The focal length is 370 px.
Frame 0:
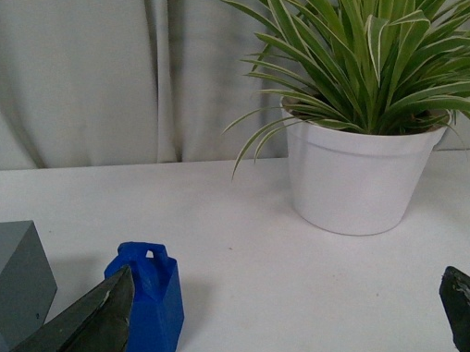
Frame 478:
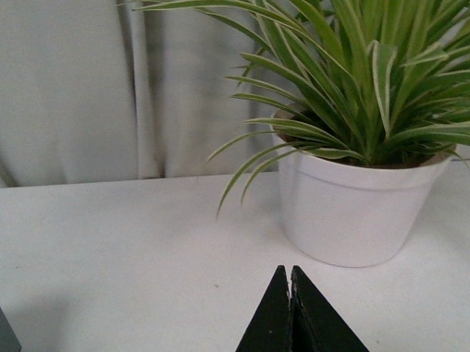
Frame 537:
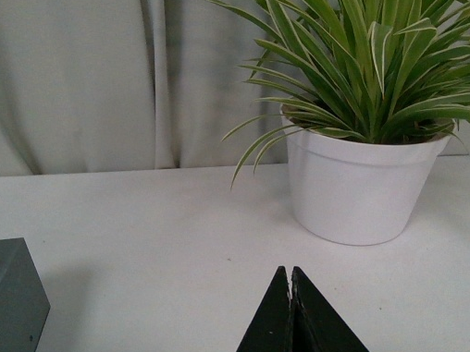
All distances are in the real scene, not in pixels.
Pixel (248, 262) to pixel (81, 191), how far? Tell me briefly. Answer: Between pixel (248, 262) and pixel (81, 191), the distance is 281 mm.
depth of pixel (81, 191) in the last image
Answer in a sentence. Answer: The z-distance from the camera to pixel (81, 191) in the last image is 529 mm.
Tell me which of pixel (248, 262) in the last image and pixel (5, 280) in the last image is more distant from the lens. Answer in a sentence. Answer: Out of pixel (248, 262) in the last image and pixel (5, 280) in the last image, the one further from the camera is pixel (248, 262) in the last image.
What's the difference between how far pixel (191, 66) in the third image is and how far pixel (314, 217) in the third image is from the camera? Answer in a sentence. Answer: Pixel (191, 66) in the third image is more remote from the camera than pixel (314, 217) in the third image by 87 mm.
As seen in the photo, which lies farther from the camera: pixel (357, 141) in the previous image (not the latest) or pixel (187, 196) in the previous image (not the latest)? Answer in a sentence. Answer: Between pixel (357, 141) in the previous image (not the latest) and pixel (187, 196) in the previous image (not the latest), the one lying at greater depth is pixel (187, 196) in the previous image (not the latest).
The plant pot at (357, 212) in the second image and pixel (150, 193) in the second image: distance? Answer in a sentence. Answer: The actual distance between the plant pot at (357, 212) in the second image and pixel (150, 193) in the second image is close to 294 mm.
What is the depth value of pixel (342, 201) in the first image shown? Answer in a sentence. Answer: From where the picture was taken, pixel (342, 201) in the first image shown is about 392 mm away.
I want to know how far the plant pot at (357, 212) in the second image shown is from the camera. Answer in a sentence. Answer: The z-distance from the camera to the plant pot at (357, 212) in the second image shown is 332 mm.
